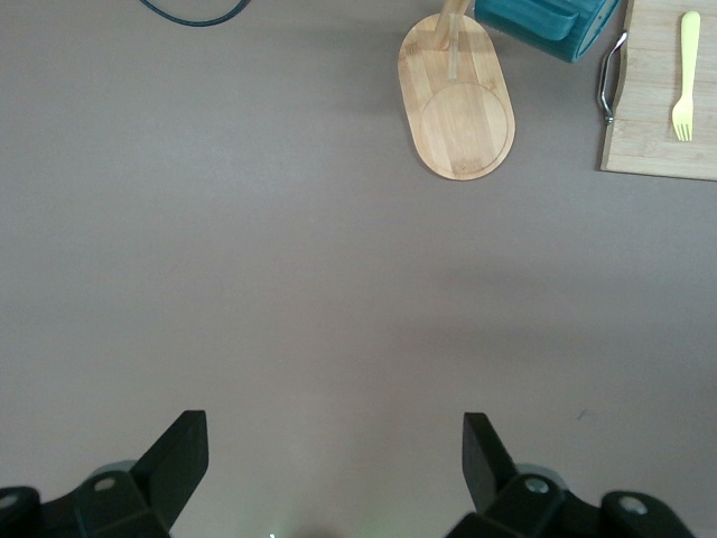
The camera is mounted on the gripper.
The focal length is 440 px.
In gripper coordinates, the offset from the fingertips to the cup @ (537, 21) is fifteen centimetres to the right, twenty-five centimetres up and twenty-one centimetres forward.
